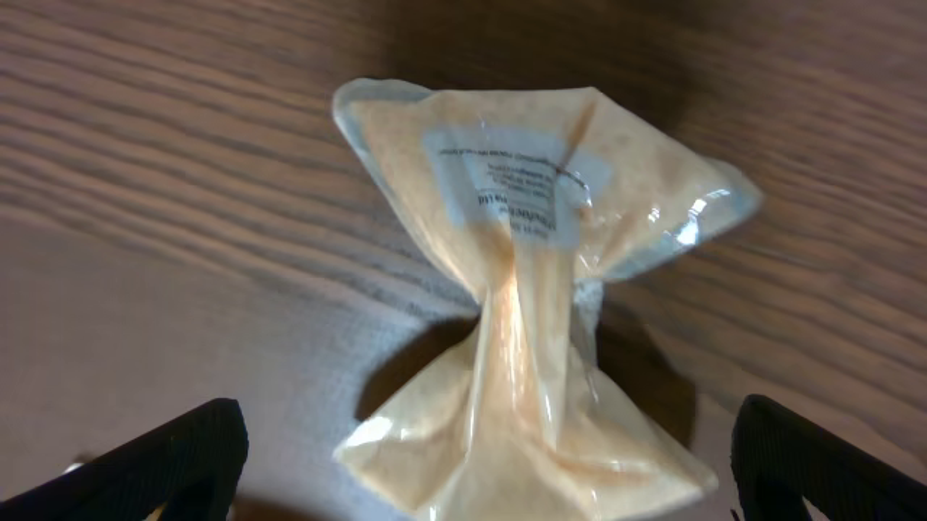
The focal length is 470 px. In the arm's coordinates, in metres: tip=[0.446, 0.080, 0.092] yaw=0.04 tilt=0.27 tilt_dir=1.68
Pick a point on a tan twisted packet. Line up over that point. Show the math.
Tan twisted packet: pixel (548, 197)
Spot straight below the gripper: (469, 297)
Offset right in the picture ≈ 0.025 m
Offset up in the picture ≈ 0.043 m
Picture right, in the arm's axes = (cos(yaw), sin(yaw)) = (cos(0.04), sin(0.04)) = (0.999, 0.040)
Picture up, in the arm's axes = (-sin(yaw), cos(yaw)) = (-0.040, 0.999)
Move = offset right · picture right + offset up · picture up = 0.025 · (0.999, 0.040) + 0.043 · (-0.040, 0.999) = (0.023, 0.044) m
New position = tip + move = (0.446, 0.080) + (0.023, 0.044) = (0.469, 0.124) m
Length of the move = √(0.023² + 0.044²) = 0.050 m
Already lined up (within 0.02 m)? 0.050 ≥ 0.02, so no
